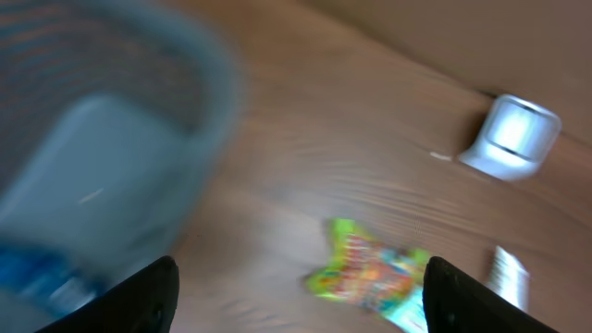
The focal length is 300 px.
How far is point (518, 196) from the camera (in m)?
0.586
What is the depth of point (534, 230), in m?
0.578
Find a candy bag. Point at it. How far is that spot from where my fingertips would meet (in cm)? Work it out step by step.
Where the fingertips would meet: pixel (293, 274), depth ≈ 9.5 cm
Candy bag: pixel (371, 276), depth ≈ 47.0 cm
Ahead = object depth − fingertip depth = 47.0 − 9.5 = 37.5 cm
Right of the fingertips ≈ 11.8 cm
Down from the fingertips ≈ 13.6 cm
Distance = √(ahead² + right² + down²) = √(37.5² + 11.8² + 13.6²) = 41.6 cm
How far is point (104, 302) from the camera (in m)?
0.066
